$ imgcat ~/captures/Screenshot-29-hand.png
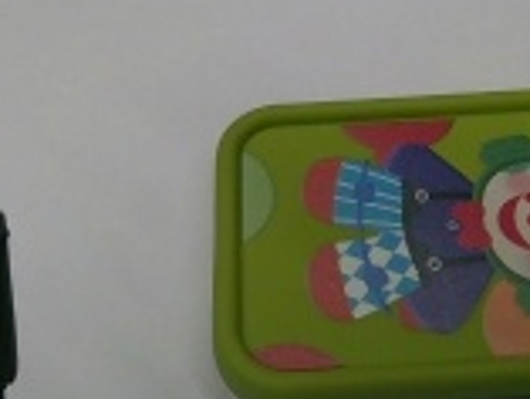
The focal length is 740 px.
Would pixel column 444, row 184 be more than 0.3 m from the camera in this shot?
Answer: no
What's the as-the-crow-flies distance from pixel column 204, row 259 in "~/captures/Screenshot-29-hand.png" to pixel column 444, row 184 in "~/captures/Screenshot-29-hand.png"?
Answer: That's roughly 0.059 m.
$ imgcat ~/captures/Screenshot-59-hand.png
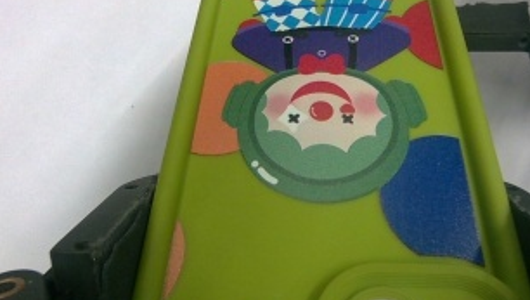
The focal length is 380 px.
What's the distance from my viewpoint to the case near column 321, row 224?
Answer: Around 0.074 m.
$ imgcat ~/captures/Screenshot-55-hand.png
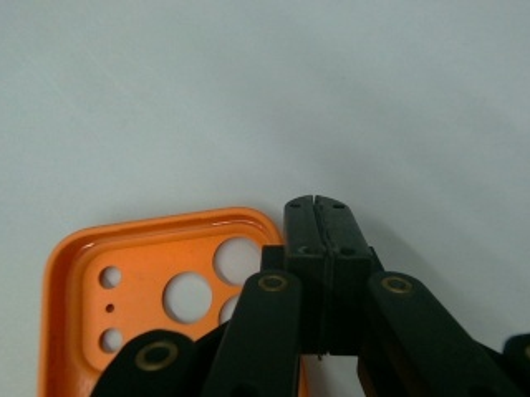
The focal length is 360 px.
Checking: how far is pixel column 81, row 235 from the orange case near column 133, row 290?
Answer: Looks like 0.026 m.
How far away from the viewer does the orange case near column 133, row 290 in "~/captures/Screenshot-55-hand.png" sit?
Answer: The camera is 0.127 m from the orange case near column 133, row 290 in "~/captures/Screenshot-55-hand.png".
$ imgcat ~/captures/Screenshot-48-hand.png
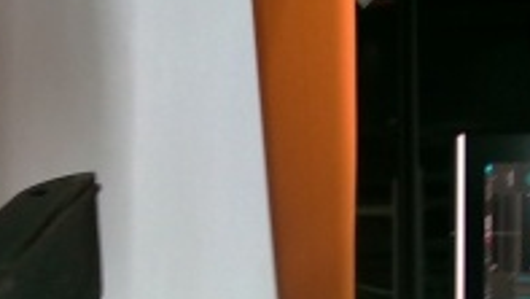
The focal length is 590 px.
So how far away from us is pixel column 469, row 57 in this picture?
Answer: Around 1.476 m.
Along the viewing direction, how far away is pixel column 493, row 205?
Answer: Close to 1.354 m.
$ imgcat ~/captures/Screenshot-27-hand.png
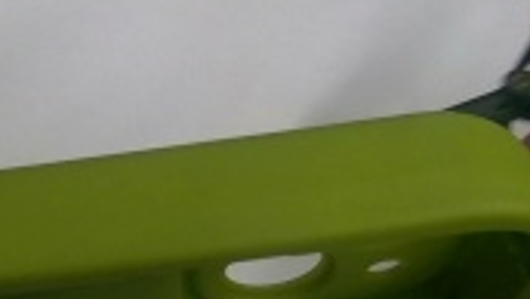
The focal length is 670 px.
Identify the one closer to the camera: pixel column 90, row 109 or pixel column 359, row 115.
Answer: Pixel column 90, row 109.
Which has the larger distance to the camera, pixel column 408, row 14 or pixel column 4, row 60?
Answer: Pixel column 408, row 14, it's more distant.
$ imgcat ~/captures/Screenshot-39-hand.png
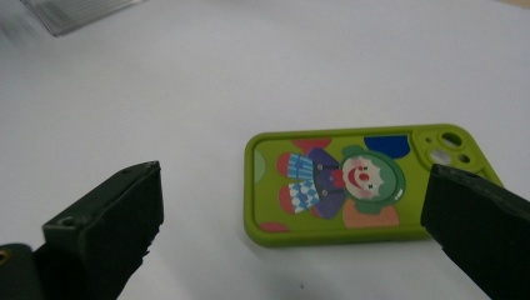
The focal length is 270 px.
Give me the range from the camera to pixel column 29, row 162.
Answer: Approximately 0.198 m.
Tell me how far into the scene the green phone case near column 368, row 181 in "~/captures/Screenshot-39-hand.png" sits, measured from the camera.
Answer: The camera is 0.164 m from the green phone case near column 368, row 181 in "~/captures/Screenshot-39-hand.png".
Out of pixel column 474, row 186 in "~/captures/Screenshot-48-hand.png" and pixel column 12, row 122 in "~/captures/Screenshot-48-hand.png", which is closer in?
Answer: Closer: pixel column 12, row 122 in "~/captures/Screenshot-48-hand.png"
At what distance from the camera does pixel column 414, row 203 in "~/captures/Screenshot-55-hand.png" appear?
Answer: Around 0.130 m.
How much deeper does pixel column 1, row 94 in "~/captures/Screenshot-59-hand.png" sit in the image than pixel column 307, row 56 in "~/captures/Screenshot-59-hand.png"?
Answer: by 0.094 m
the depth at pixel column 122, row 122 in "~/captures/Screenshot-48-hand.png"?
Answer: About 0.213 m from the camera.
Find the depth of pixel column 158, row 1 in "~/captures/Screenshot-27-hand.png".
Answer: Somewhere near 0.340 m.
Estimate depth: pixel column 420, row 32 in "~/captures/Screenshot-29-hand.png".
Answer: Looks like 0.212 m.
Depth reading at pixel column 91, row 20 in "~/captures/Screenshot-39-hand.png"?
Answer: That's 0.312 m.
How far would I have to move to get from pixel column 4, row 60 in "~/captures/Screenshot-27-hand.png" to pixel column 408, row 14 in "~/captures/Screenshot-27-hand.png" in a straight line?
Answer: Roughly 0.222 m in a straight line.
